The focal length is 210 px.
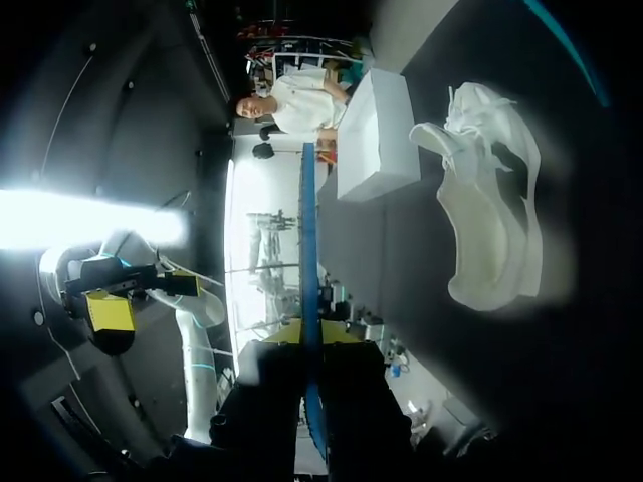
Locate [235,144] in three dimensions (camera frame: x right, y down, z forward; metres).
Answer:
(-1.850, -2.333, 4.349)

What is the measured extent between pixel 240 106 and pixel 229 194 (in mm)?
3551

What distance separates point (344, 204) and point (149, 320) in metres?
2.902

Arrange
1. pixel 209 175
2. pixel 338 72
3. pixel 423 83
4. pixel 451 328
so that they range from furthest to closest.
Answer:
pixel 209 175
pixel 338 72
pixel 423 83
pixel 451 328

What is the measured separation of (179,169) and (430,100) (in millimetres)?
3964

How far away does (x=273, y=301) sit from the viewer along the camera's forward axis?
185.4 centimetres

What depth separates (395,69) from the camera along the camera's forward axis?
5.050 feet

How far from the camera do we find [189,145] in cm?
319.6

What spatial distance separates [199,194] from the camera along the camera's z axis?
4.029 meters

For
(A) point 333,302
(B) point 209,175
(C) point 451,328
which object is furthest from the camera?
(B) point 209,175

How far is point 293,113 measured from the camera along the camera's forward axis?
120.6cm

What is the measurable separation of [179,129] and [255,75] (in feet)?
5.215

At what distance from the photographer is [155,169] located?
237.7 centimetres

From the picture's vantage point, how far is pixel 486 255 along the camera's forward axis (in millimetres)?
166

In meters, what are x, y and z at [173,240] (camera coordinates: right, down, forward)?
(-2.424, -0.054, 3.070)

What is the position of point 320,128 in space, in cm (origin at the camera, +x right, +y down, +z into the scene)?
(4.3, -78.4, 129.0)

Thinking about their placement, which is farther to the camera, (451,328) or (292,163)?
(292,163)

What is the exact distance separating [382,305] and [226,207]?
4.342 meters

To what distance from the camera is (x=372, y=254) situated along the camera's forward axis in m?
0.684

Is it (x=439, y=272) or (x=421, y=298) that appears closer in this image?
(x=439, y=272)

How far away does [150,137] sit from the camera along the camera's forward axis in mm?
2042

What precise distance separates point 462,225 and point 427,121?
287 millimetres

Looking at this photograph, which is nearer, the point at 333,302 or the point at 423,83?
the point at 423,83
